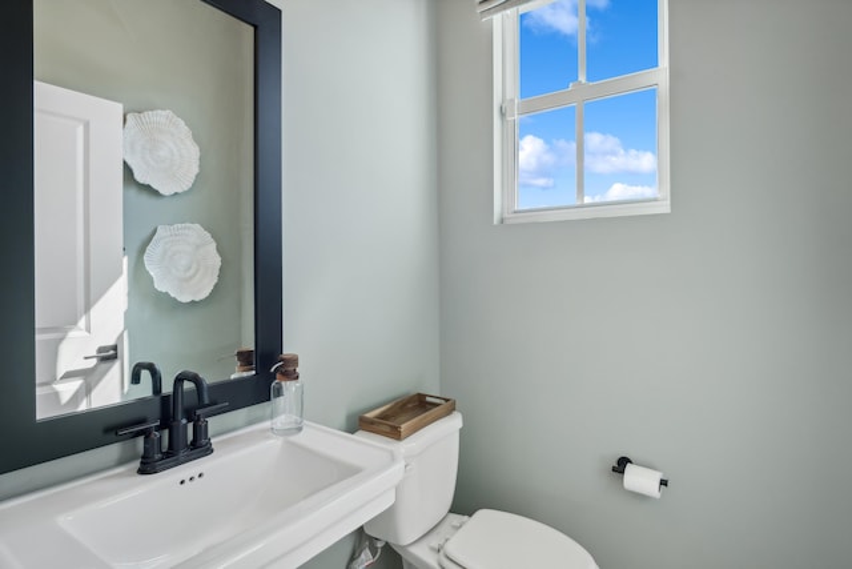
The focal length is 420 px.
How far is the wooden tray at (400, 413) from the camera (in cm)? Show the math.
Opposite edges: (369, 432), (449, 398)
True size ≈ 30.4 cm
Size in pixels = √((449 - 369)² + (432 - 398)²) = 87 px
Distance from the camera = focal length × true size / size in pixels = 420 × 30.4 / 87 = 146.8 cm
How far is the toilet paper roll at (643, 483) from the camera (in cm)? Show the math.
Opposite edges: (623, 474), (664, 486)
True size ≈ 13.5 cm
Size in pixels = √((664 - 623)² + (486 - 474)²) = 43 px
Distance from the camera = focal length × true size / size in pixels = 420 × 13.5 / 43 = 131.9 cm
